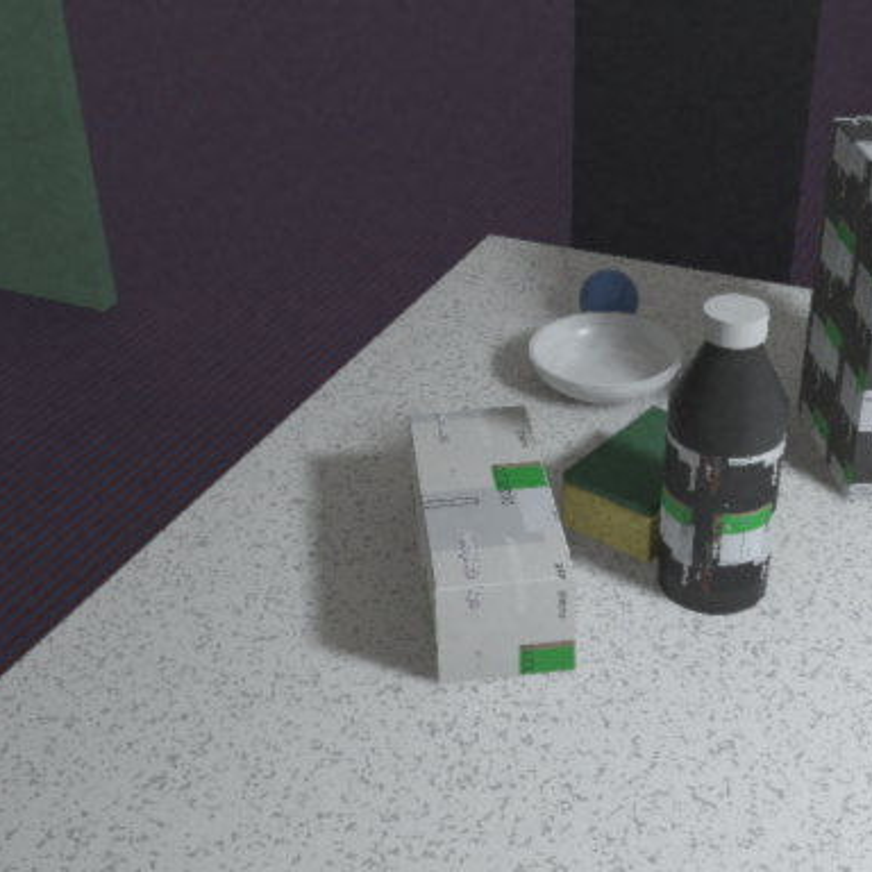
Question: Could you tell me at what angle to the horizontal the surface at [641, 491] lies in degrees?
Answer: 1°.

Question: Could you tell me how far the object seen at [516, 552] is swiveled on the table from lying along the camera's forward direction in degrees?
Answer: 4°.

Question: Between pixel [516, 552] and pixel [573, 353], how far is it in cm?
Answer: 29.6 centimetres.

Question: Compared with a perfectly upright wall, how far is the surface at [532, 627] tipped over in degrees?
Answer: 0°.

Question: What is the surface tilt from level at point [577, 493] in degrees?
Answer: 88°.

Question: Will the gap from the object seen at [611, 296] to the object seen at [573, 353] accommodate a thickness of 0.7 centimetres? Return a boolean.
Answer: True

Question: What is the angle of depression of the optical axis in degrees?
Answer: 32°.

